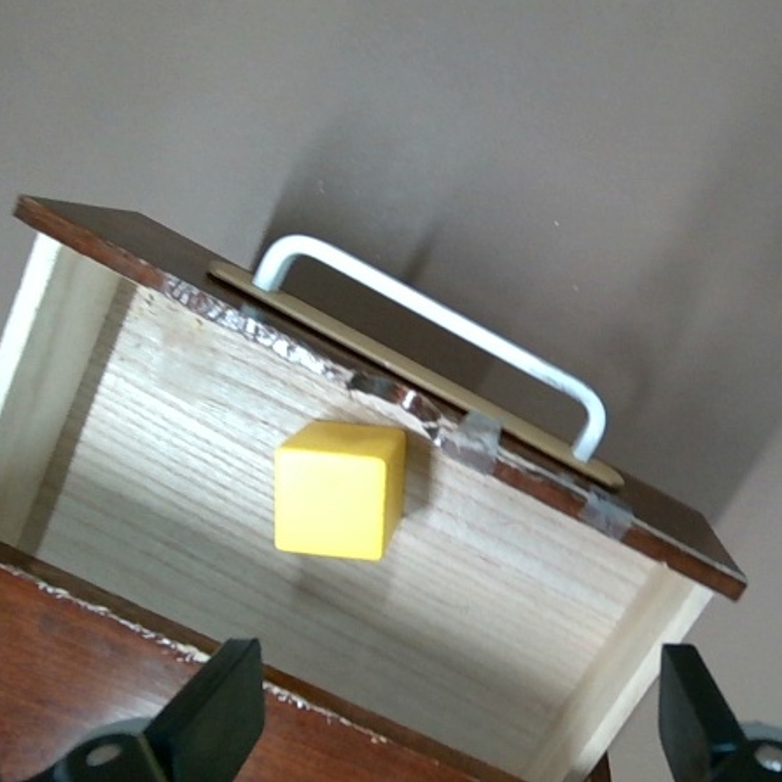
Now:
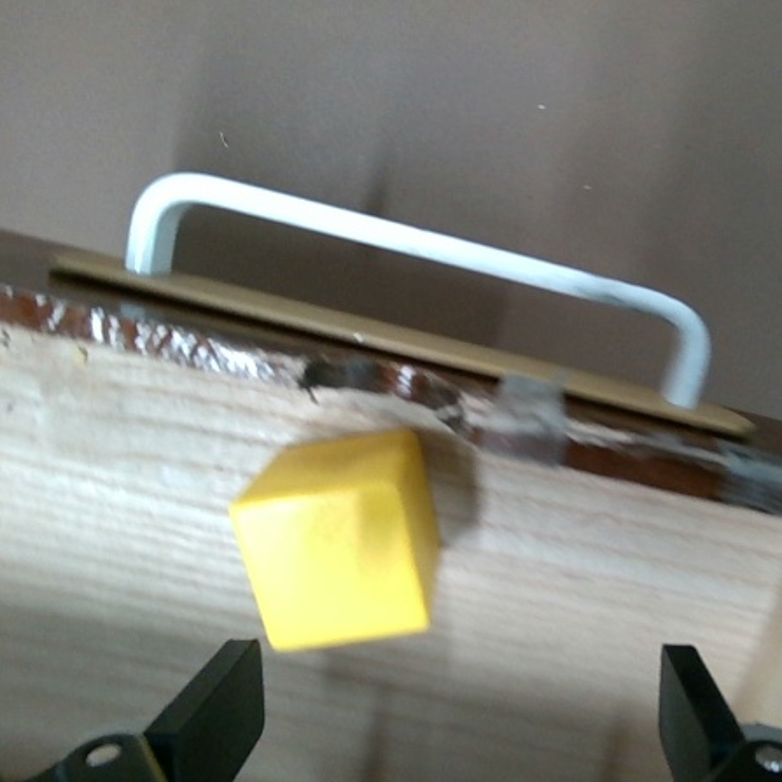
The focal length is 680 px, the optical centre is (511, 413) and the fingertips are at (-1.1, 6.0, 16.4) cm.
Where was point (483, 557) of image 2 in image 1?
[429, 531]
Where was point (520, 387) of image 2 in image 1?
[477, 420]
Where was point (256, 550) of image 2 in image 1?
[285, 480]
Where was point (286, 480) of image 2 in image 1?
[313, 441]
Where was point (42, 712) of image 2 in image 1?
[87, 562]
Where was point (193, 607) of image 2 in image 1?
[217, 515]
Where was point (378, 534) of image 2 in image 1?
[365, 492]
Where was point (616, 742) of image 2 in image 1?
[488, 691]
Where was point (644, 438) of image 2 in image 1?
[544, 470]
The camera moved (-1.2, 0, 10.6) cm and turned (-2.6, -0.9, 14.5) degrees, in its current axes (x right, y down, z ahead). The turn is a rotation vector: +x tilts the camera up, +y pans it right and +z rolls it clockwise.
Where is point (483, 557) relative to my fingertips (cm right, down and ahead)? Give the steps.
Match in image 1: (429, 531)
Lens distortion: small
Corrected for the turn = (429, 531) rotated by (2.6, 0.9, -14.5) degrees = (468, 515)
Shift in y = 515 - 557 = -42 px
Pixels from centre = 515 - 413 = 102 px
Depth = (focal length * move down - pixels from centre * move ahead) / shift = (680 * 0 - 102 * 10.6) / (-42) = (0 - 1081.2) / (-42) = -1081.2 / (-42) = 25.7 cm
Right of the camera = (x - centre x) * depth / focal length = (483 - 511) * 25.7 / 680 = -1.1 cm
Down from the camera = (y - centre y) * depth / focal length = (557 - 413) * 25.7 / 680 = 5.4 cm
From the fingertips = (right, down, depth) - fingertips = (-1.1, 5.4, 25.7) - (-1.1, 6.0, 16.4) = (0.0, -0.6, 9.3) cm
Would the fingertips close on that exact spot? no
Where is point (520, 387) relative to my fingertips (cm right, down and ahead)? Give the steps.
Match in image 1: (477, 420)
Lens distortion: small
Corrected for the turn = (477, 420) rotated by (2.6, 0.9, -14.5) degrees = (487, 396)
Shift in x = 487 - 520 = -33 px
Pixels from centre = 487 - 511 = -24 px
Depth = (focal length * move right - pixels from centre * move ahead) / shift = (680 * (-1.2) - (-24) * 10.6) / (-33) = (-816 - (-254.4)) / (-33) = -561.6 / (-33) = 17.0 cm
Right of the camera = (x - centre x) * depth / focal length = (520 - 511) * 17.0 / 680 = 0.2 cm
Down from the camera = (y - centre y) * depth / focal length = (387 - 413) * 17.0 / 680 = -0.7 cm
From the fingertips = (right, down, depth) - fingertips = (0.2, -0.7, 17.0) - (-1.1, 6.0, 16.4) = (1.3, -6.7, 0.6) cm
Would the fingertips close on that exact spot? no
